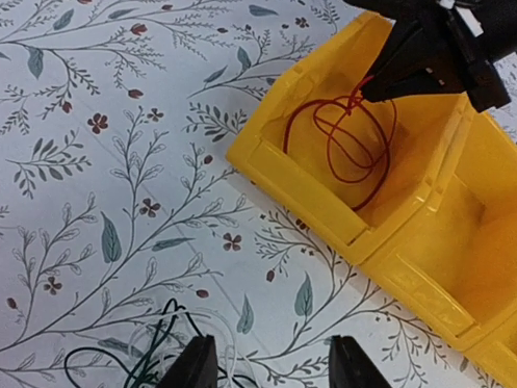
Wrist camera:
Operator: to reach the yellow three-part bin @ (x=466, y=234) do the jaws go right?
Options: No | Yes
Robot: Yes
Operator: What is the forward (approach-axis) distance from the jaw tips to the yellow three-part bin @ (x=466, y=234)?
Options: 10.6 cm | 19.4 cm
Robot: 19.4 cm
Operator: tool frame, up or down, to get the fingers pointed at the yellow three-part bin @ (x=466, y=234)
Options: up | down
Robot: down
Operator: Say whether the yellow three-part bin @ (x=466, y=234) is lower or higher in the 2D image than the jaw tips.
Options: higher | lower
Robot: higher
